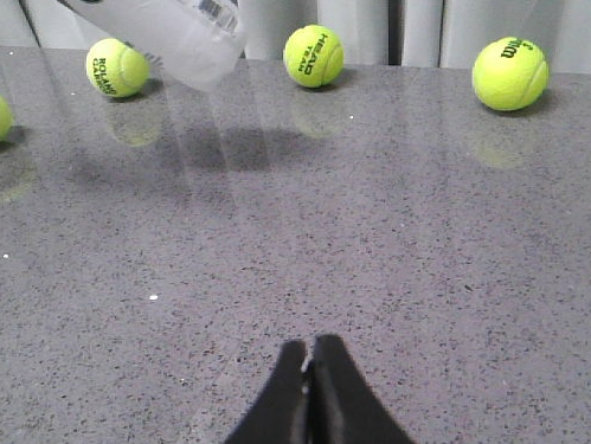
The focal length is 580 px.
Between the spot at pixel 428,443 and the spot at pixel 494,338, the object deeper in the scene is the spot at pixel 494,338.
The camera sees the spot at pixel 505,111 at a depth of 22.4 in.
The nearer to the camera, of the spot at pixel 572,212 and the spot at pixel 423,77, is the spot at pixel 572,212.
The camera is separated from the spot at pixel 384,24 by 27.3 in.
The spot at pixel 340,49 sits 25.6 in from the camera.
